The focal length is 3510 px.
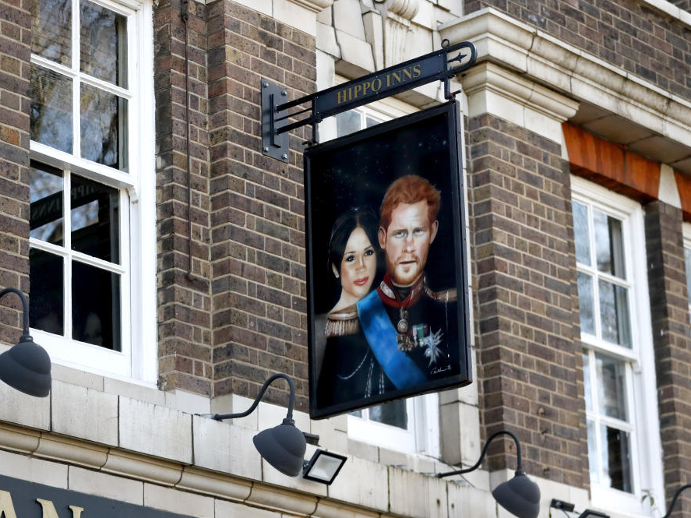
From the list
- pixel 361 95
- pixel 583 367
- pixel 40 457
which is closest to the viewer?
pixel 40 457

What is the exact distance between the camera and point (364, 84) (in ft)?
65.7

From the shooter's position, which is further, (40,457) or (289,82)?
(289,82)

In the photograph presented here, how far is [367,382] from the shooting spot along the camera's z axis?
61.9 feet

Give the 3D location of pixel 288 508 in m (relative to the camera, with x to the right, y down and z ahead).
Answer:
(-0.31, 1.37, 19.34)

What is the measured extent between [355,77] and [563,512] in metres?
3.22

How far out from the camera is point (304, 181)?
2007 cm

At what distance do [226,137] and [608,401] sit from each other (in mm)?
6260

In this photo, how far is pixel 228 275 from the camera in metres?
19.8

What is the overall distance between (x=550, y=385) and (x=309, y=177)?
13.2 ft

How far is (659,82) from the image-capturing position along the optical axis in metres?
27.7

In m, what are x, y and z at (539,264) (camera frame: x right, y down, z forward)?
(1.33, 0.04, 24.04)

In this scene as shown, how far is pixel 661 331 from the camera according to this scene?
26576mm

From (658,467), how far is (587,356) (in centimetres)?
102

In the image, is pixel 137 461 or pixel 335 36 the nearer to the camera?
pixel 137 461

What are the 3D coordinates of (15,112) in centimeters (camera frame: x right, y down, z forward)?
(-172, -76, 1823)

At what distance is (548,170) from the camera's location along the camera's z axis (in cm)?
2485

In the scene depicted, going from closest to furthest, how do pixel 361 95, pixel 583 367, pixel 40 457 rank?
pixel 40 457 → pixel 361 95 → pixel 583 367

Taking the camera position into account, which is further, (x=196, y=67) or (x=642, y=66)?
(x=642, y=66)

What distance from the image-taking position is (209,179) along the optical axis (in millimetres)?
20394

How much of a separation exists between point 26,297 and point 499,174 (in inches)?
282

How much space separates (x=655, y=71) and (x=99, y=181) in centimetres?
909

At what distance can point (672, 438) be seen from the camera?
2593cm
